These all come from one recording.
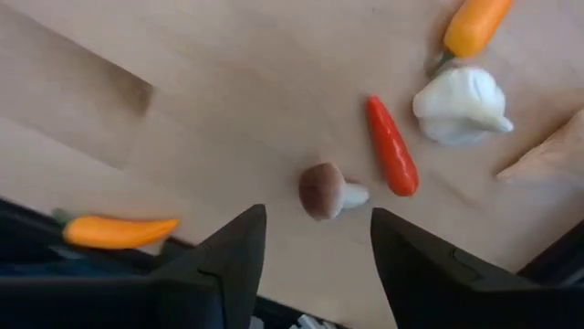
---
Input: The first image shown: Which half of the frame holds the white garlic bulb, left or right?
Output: right
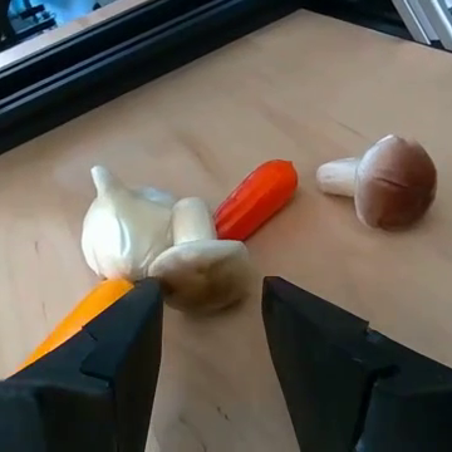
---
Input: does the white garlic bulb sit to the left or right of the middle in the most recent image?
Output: left
